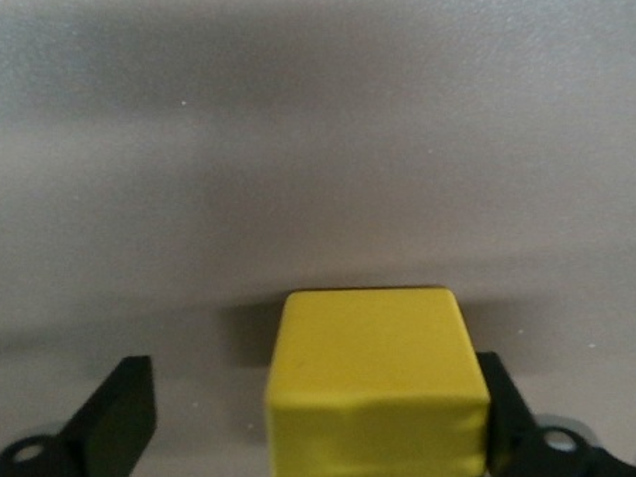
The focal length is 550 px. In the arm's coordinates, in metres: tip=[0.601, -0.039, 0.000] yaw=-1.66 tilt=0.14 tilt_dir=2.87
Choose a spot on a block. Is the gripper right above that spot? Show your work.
Block: at (375, 385)
Going straight down, the gripper lands at: (312, 366)
Gap right in the image ≈ 0.018 m
Gap up in the image ≈ 0.016 m (as if seen from straight overhead; perspective puts the point's pixel below the landing spot)
Image right, in the arm's axes = (cos(yaw), sin(yaw)) = (cos(-1.66), sin(-1.66)) = (-0.089, -0.996)
Image up, in the arm's axes = (-sin(yaw), cos(yaw)) = (0.996, -0.089)
Move = gap right · image right + gap up · image up = 0.018 · (-0.089, -0.996) + 0.016 · (0.996, -0.089) = (0.014, -0.019) m
Goal = tip + move = (0.601, -0.039) + (0.014, -0.019) = (0.615, -0.058) m
Distance to move = √(0.014² + (-0.019)²) = 0.024 m
Lined up (within 0.02 m)? 0.024 ≥ 0.02, so no
